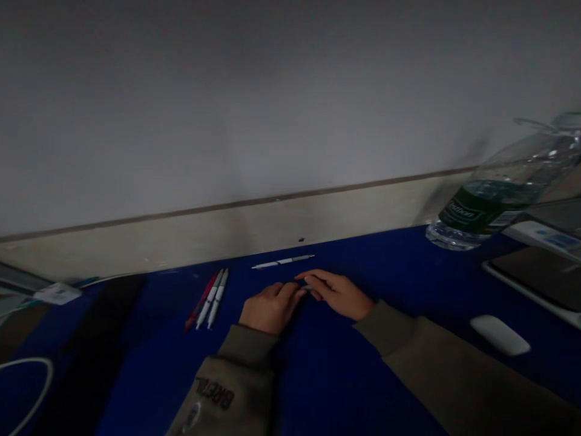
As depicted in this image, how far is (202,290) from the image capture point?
0.393 m

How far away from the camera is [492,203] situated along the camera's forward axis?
0.344 metres

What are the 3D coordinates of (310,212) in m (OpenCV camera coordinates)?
(0.042, -0.016, 0.417)

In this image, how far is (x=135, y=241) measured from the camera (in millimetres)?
381

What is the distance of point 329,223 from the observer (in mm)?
456

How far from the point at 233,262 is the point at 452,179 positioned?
0.541 metres

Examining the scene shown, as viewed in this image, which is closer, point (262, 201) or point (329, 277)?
point (329, 277)

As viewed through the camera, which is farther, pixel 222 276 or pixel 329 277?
pixel 222 276

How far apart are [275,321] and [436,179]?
0.468 m

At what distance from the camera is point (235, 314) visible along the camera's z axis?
0.351 meters

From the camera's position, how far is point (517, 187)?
37.1 cm

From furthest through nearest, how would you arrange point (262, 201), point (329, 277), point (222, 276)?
point (222, 276) > point (262, 201) > point (329, 277)

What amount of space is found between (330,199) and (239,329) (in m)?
0.330

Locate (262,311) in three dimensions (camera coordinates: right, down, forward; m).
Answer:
(-0.042, 0.186, 0.291)

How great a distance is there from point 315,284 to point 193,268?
0.962 ft

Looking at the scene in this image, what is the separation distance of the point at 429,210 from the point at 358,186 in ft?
0.774

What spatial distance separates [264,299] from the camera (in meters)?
0.306

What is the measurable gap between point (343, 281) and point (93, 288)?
543 millimetres

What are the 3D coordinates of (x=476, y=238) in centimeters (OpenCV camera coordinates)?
(40.9, 5.8, 44.4)

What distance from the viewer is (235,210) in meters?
0.370

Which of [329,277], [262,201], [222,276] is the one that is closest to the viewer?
[329,277]

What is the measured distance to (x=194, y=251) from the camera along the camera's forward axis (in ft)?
1.392
